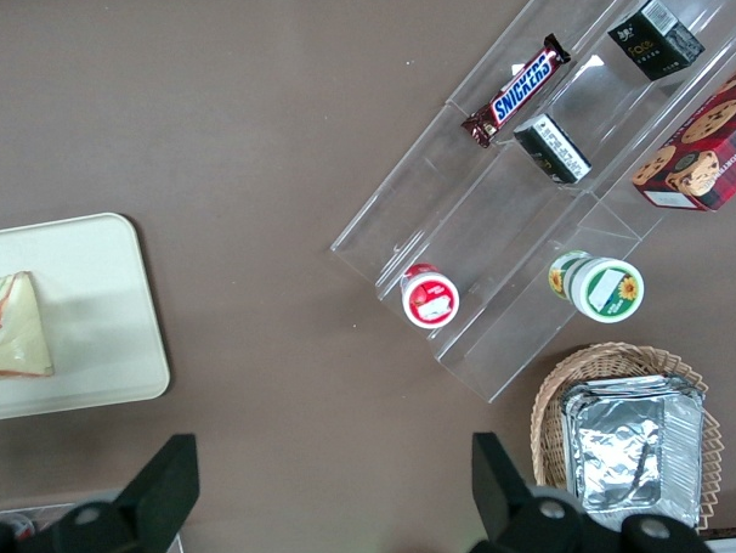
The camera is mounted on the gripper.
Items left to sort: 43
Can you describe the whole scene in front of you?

A clear plastic organizer on a brownish surface holds a Snickers bar, small black boxes, a red cookie box and some round tubs. Below it is a wicker basket with a shiny silver package, and a pale tray with a triangular food item is on the left. Your black gripper fingers show along the bottom edge.

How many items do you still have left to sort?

I have 43 items left to sort.

Looking at this photo, what's the depth of the spot at pixel [598, 102]?

570 mm

What is the distance between the spot at pixel [598, 102] and the spot at pixel [409, 186], measured point to point?

240 mm

Work out how far the cream tray @ [107, 299] is from the camera's viewpoint.

636 mm

What distance separates the spot at pixel [486, 287] from the camera?

615 mm

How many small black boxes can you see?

Two black boxes.

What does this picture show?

It shows a brown surface with a clear divided organizer of snacks and small containers, a wicker basket holding a silver foil package, and a pale tray with a wedge-shaped food item.

